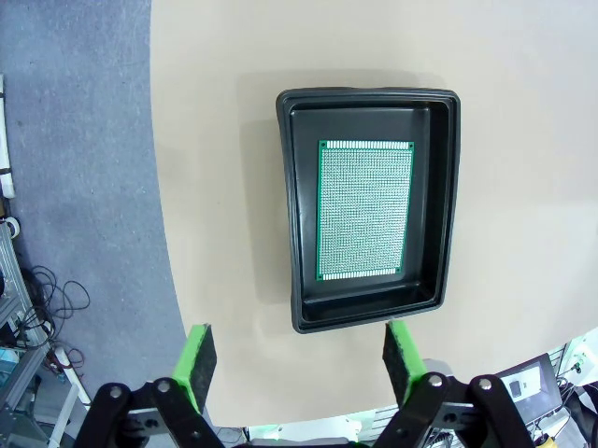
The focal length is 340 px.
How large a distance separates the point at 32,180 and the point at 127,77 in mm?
549

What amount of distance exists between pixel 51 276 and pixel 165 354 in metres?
0.600

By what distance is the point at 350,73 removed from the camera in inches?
9.19

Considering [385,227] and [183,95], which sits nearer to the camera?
[183,95]

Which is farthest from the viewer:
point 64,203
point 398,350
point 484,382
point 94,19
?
point 64,203

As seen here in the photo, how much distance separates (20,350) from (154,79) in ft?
4.829

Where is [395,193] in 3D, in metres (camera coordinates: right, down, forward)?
(0.080, -0.029, 0.272)

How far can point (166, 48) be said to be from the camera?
206mm

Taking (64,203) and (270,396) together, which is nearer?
(270,396)

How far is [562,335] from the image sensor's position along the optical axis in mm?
411

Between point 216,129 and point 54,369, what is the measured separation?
1772mm

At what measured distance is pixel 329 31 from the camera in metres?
0.219

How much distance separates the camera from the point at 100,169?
1013 mm

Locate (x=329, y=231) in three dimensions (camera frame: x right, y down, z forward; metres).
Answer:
(0.024, 0.003, 0.275)

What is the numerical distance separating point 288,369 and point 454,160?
0.253 m

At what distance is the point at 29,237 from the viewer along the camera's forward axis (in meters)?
1.048

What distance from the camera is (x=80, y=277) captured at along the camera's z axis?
114.4 centimetres

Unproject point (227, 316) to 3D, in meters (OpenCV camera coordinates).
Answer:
(-0.065, 0.080, 0.293)

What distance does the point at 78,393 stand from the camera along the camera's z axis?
1348 mm

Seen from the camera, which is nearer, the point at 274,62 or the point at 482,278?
the point at 274,62

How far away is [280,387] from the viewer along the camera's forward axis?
33.5 cm

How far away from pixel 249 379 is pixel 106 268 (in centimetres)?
107.5

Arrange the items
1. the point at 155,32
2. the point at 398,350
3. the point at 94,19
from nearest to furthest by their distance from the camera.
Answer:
the point at 398,350 < the point at 155,32 < the point at 94,19
